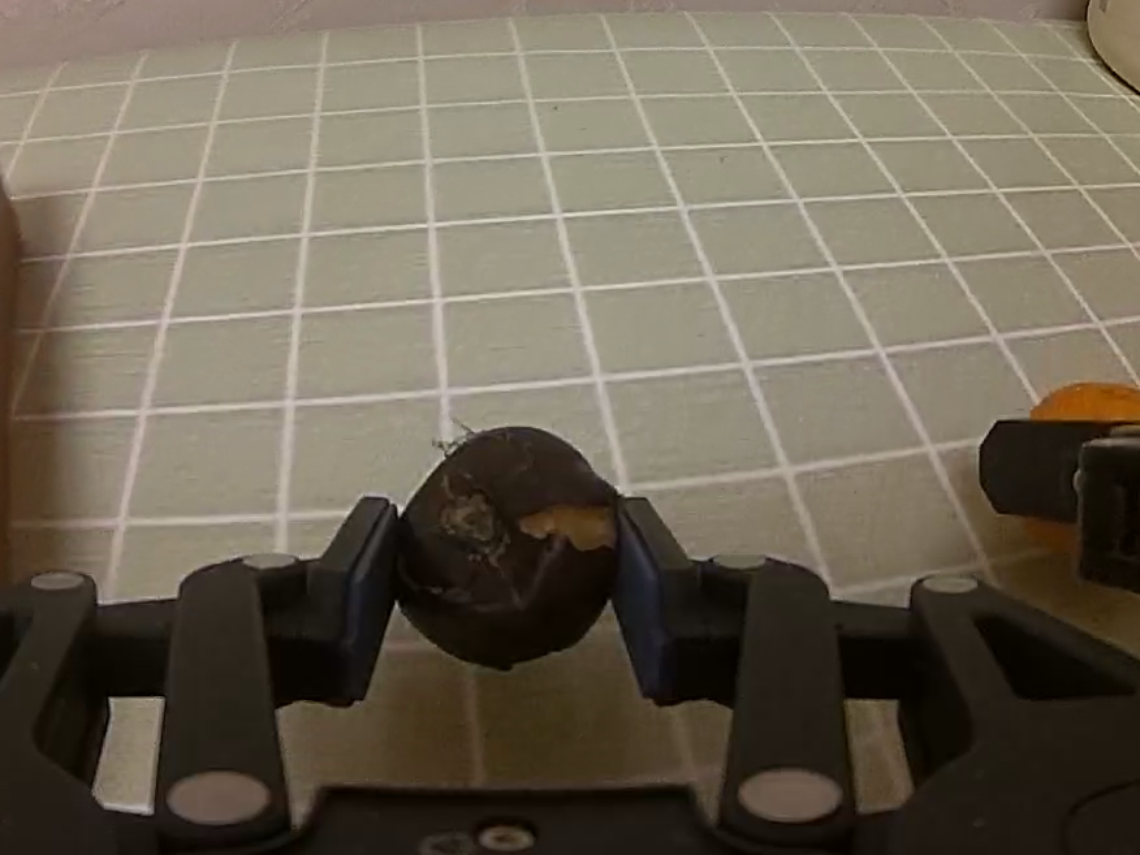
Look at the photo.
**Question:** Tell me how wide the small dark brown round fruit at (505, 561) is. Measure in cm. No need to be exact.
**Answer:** 3 centimeters.

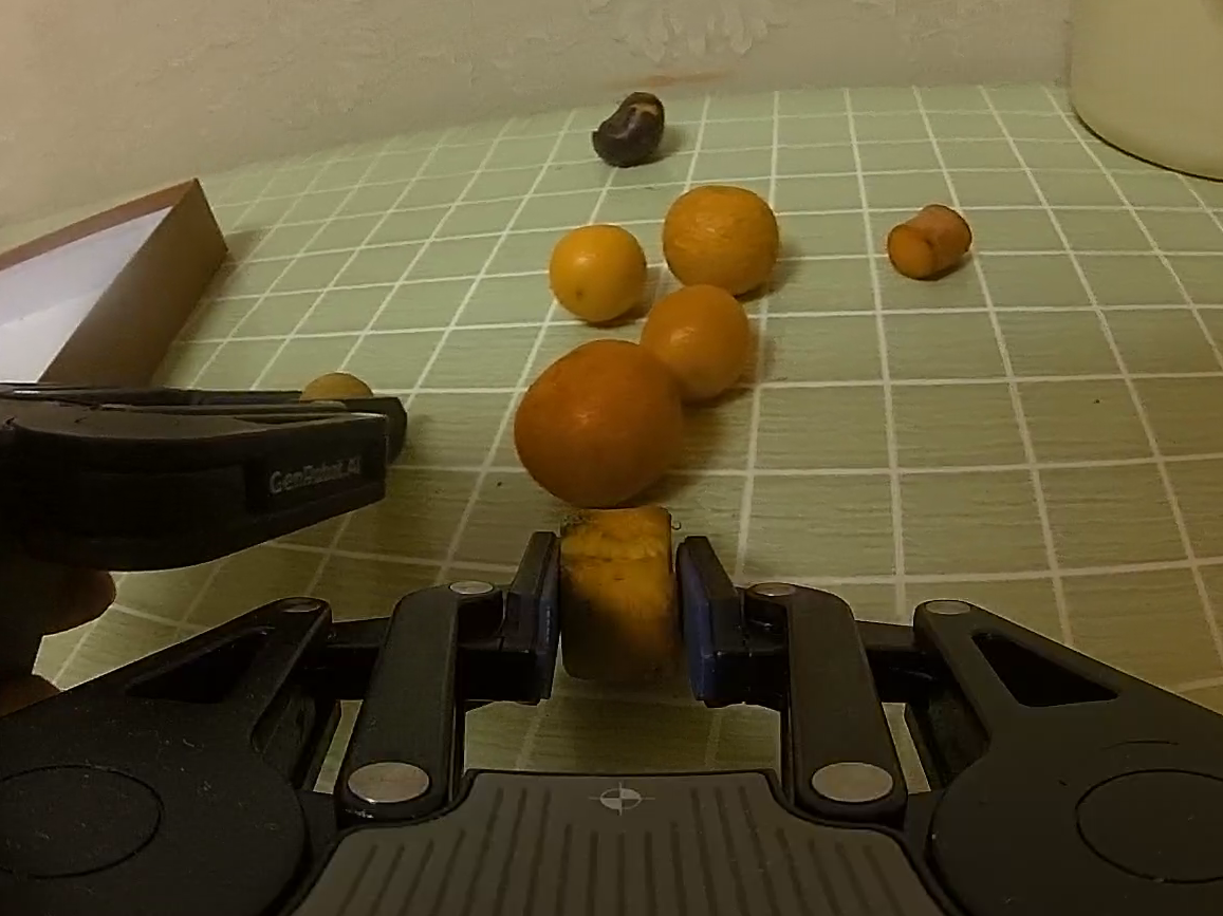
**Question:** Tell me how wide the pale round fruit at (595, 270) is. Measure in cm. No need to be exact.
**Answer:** 3 centimeters.

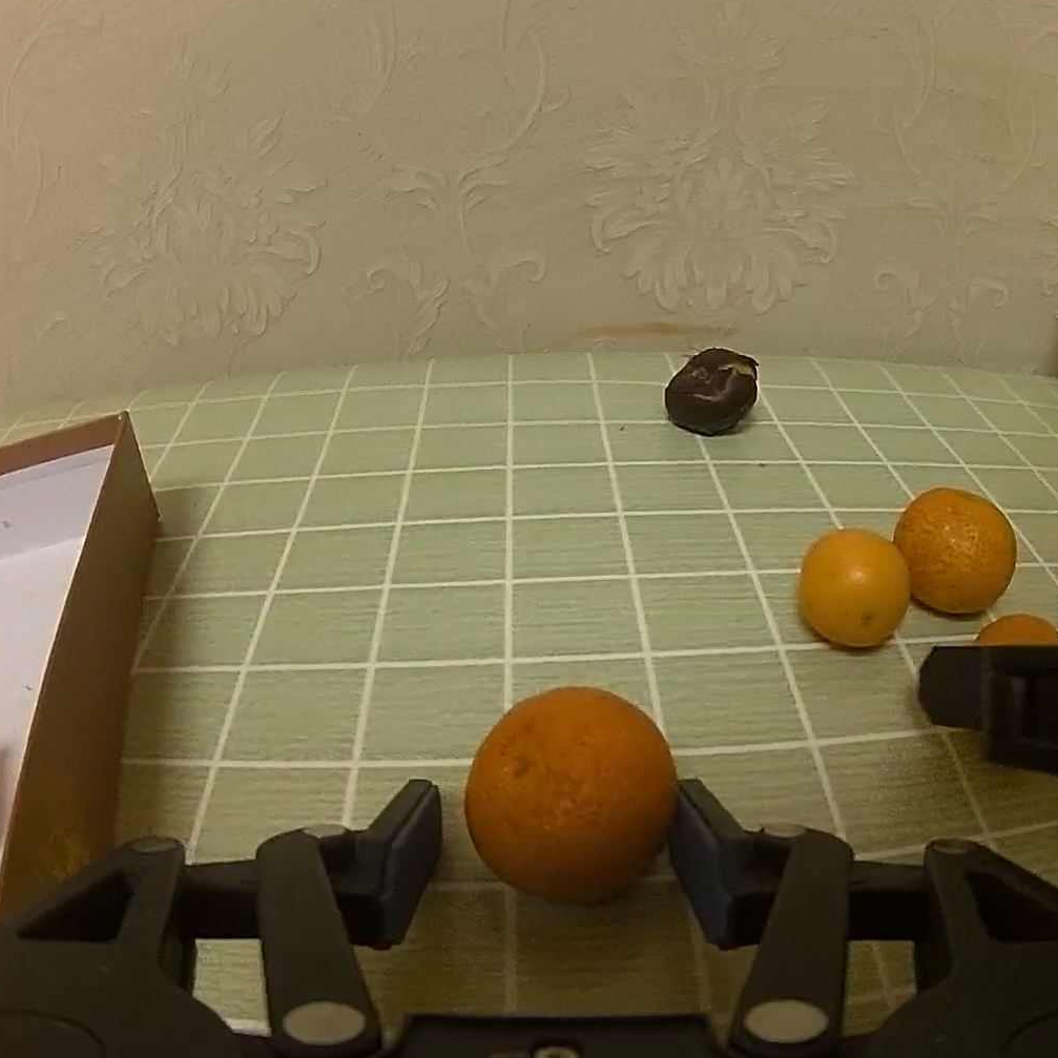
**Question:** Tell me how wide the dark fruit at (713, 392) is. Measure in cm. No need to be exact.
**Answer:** 3 centimeters.

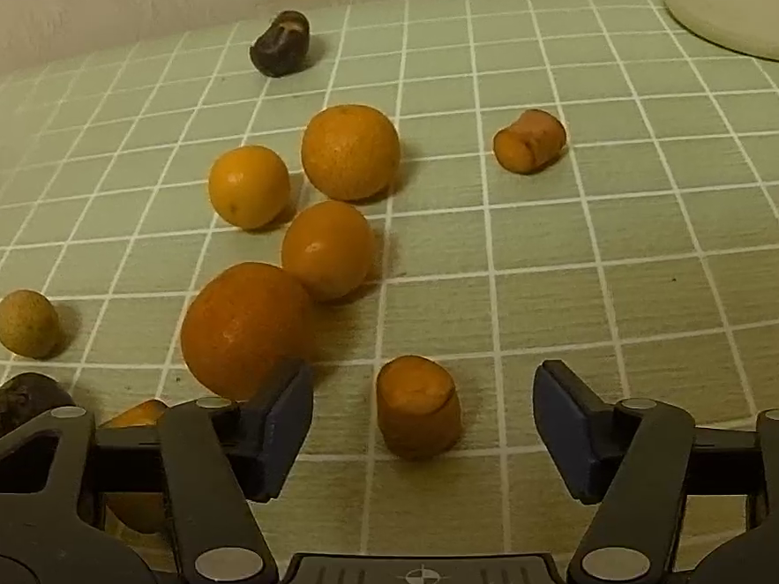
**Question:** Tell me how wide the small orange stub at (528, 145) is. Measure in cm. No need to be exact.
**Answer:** 3 centimeters.

